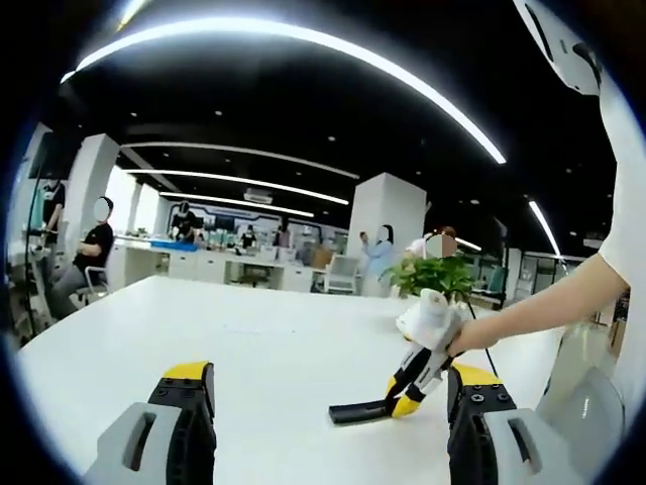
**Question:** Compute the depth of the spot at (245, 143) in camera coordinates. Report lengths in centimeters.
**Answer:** 266.1 cm.

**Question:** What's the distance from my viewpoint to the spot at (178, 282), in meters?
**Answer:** 0.834 m.

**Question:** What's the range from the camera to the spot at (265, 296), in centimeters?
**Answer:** 95.1 cm.

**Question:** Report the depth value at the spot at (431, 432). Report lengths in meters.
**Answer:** 0.223 m.

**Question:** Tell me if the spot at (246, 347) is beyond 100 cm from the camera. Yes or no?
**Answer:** No.

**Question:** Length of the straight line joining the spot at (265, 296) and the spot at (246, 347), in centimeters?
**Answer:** 52.0 cm.

